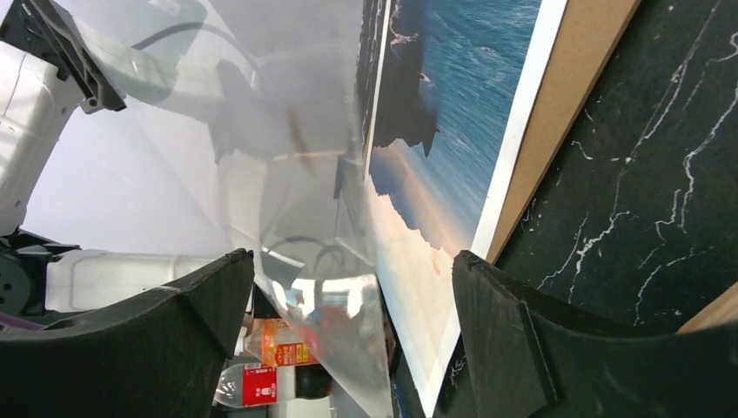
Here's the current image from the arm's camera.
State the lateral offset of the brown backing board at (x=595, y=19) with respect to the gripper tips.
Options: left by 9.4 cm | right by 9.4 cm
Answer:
right by 9.4 cm
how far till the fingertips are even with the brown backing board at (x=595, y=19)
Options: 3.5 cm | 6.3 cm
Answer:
6.3 cm
